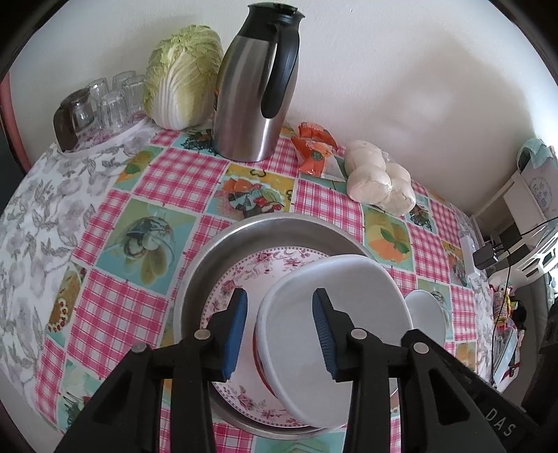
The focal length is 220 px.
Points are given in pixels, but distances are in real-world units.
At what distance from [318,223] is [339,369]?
0.195 m

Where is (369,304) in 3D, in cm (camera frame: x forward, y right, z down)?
(15.0, 7.1, 5.0)

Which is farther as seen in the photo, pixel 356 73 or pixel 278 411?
pixel 356 73

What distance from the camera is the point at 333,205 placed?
349 mm

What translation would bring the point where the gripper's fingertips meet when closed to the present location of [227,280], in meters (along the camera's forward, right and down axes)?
(0.061, -0.046, 0.003)

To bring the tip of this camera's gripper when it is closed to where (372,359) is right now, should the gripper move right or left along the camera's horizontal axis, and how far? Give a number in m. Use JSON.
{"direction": "right", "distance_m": 0.033}

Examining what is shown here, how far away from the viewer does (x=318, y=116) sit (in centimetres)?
44.7

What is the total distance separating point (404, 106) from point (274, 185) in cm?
38.5

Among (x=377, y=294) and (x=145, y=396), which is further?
(x=377, y=294)

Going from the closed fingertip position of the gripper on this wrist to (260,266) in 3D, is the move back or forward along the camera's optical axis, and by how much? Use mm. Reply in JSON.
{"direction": "forward", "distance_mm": 85}

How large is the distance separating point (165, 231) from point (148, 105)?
25.6 cm

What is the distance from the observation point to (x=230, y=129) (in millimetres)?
305

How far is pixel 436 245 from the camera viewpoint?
1.271 feet

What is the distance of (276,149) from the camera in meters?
0.399

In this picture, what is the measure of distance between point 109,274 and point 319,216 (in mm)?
312

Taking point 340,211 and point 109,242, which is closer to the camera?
point 109,242

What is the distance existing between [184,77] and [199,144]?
0.136 meters

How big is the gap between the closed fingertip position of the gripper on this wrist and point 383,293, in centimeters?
8.1

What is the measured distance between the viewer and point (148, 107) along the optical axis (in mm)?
287

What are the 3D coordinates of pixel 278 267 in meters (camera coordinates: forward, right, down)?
(0.225, 0.001, 0.029)

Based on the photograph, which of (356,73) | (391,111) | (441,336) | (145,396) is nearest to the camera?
(145,396)

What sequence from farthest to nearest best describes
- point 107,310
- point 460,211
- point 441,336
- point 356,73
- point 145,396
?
point 460,211 → point 356,73 → point 441,336 → point 107,310 → point 145,396

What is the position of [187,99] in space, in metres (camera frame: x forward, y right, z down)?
(0.282, -0.154, -0.238)

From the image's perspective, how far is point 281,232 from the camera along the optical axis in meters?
0.242

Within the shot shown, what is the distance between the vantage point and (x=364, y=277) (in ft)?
0.486

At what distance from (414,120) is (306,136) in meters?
0.298

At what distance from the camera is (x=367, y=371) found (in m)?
0.055
